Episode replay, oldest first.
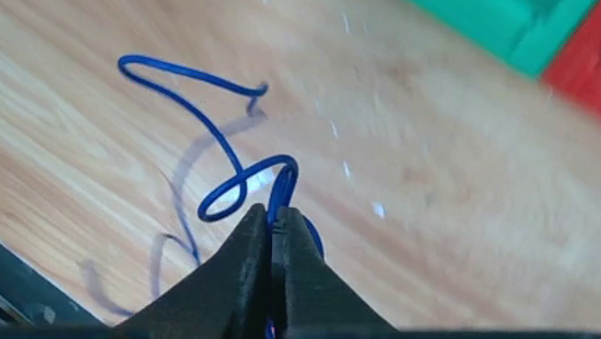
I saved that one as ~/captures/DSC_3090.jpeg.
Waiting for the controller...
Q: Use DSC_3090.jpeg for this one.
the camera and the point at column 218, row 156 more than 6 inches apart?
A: yes
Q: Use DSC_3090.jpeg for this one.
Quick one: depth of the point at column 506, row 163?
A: 12.4 inches
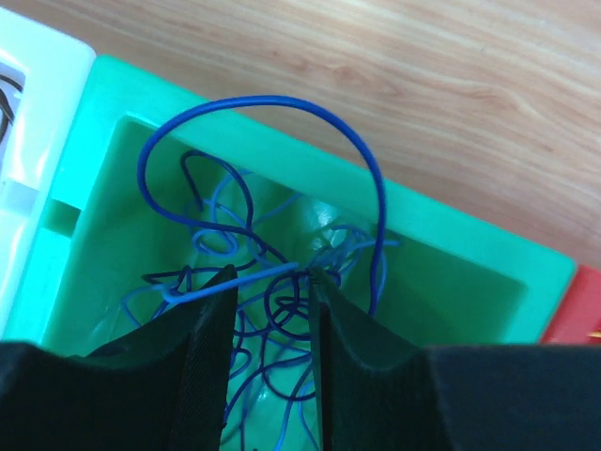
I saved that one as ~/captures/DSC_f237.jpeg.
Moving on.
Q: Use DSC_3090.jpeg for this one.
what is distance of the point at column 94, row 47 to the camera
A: 14.8 inches
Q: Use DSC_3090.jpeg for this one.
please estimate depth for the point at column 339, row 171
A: 13.3 inches
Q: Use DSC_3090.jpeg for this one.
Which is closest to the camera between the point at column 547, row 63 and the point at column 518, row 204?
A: the point at column 547, row 63
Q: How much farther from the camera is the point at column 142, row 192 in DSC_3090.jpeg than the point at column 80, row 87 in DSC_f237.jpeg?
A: 11.2 inches
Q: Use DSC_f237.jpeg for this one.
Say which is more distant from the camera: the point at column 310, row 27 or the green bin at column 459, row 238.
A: the point at column 310, row 27
